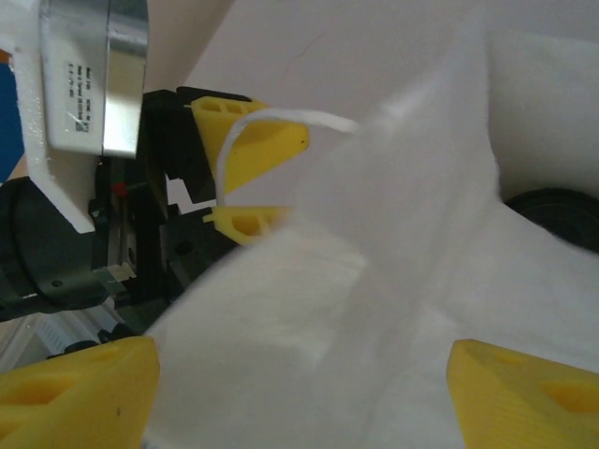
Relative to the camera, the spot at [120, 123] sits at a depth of 112 millimeters.
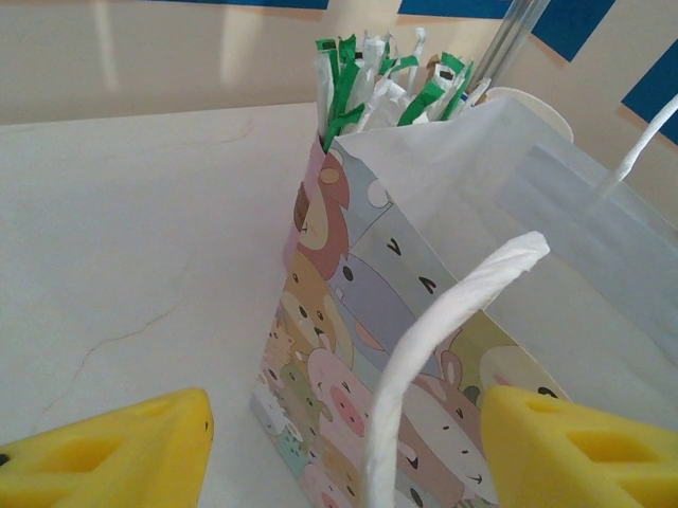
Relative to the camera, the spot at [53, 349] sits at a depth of 323 millimeters.
